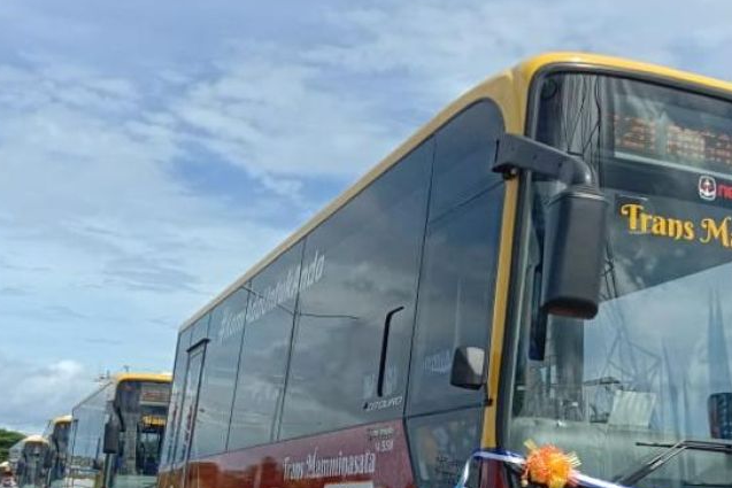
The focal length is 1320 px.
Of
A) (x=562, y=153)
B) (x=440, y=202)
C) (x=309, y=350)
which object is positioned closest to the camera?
(x=562, y=153)

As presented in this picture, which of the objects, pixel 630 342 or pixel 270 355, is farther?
pixel 270 355

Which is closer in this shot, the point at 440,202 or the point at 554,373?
the point at 554,373

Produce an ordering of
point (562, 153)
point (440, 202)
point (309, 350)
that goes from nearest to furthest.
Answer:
point (562, 153)
point (440, 202)
point (309, 350)

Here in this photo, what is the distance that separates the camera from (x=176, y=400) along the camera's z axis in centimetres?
1478

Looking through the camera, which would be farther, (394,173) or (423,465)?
(394,173)

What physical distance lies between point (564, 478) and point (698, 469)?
685 mm

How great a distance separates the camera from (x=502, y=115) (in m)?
6.30

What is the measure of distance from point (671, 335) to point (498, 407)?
87 centimetres

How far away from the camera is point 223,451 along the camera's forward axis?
1128 centimetres

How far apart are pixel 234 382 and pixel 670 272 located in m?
6.13

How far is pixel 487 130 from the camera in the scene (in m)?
6.49

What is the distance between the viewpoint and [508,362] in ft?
18.8

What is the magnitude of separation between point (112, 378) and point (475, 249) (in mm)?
15538

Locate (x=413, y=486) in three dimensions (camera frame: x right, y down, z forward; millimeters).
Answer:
(236, 1217, 6550)

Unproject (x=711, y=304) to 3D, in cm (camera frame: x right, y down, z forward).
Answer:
(158, 28, 598)

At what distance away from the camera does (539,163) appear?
18.8 ft

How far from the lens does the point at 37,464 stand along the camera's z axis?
1458 inches

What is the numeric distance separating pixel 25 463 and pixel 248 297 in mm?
32008

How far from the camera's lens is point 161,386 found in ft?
67.0

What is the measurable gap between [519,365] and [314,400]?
3164 millimetres

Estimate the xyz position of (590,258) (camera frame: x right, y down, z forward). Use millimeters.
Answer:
(871, 58, 5096)

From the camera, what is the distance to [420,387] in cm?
674
